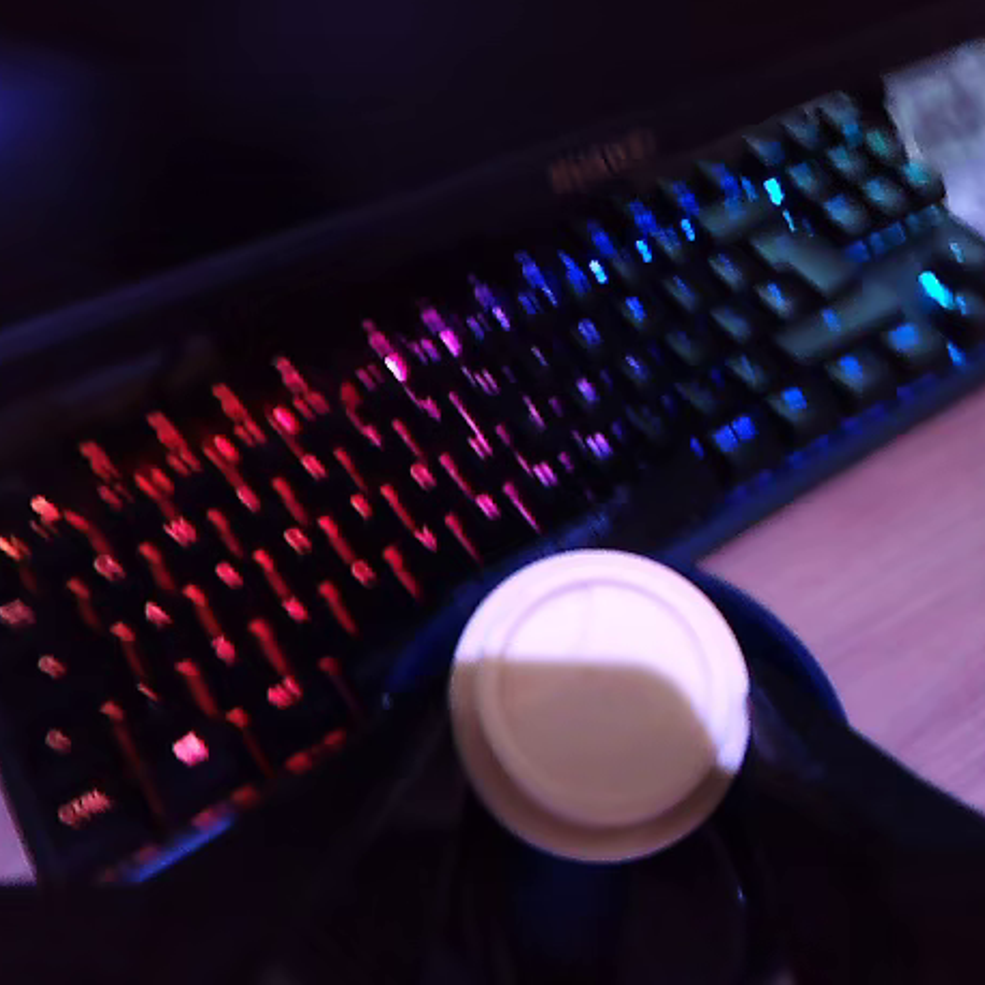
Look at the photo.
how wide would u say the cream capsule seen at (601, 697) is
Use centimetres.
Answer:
Approx. 3.6 cm.
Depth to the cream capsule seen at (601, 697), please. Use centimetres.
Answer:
Approx. 11.5 cm.
